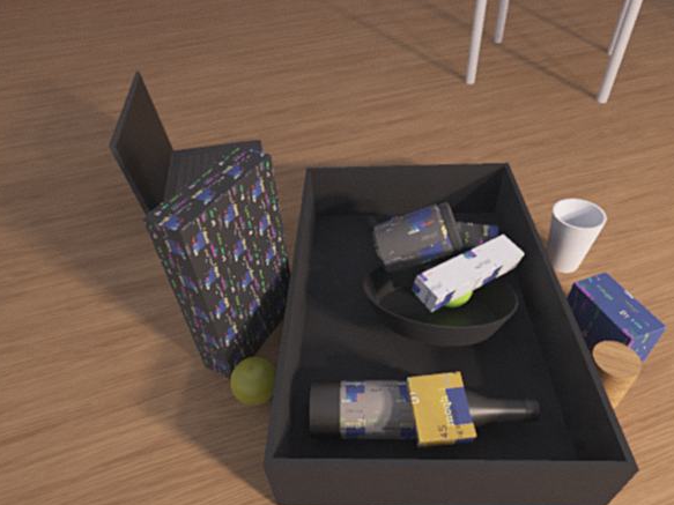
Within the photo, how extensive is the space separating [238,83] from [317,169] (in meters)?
0.794

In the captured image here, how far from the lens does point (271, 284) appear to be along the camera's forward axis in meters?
0.753

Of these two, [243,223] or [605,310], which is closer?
[243,223]

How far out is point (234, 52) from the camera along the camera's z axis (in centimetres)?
179.7

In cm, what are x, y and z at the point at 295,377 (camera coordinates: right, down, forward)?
(-6.2, 18.6, 70.6)

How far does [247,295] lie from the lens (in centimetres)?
70.0

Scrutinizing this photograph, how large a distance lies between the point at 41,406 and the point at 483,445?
0.657m

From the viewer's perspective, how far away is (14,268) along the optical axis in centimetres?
96.0

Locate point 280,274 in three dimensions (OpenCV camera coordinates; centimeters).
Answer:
(-9.2, 3.6, 77.0)

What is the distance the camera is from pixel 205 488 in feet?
2.037

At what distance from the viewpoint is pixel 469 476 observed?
0.519 meters

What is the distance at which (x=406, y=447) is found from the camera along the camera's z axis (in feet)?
2.112

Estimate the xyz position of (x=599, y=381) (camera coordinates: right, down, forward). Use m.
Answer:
(0.318, 0.157, 0.573)

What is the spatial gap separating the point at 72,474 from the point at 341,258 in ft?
1.804

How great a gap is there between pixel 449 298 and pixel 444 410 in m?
0.173

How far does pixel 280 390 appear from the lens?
23.12 inches

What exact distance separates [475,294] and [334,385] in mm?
319

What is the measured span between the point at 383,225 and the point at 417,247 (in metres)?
0.072

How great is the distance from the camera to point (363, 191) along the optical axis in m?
0.983
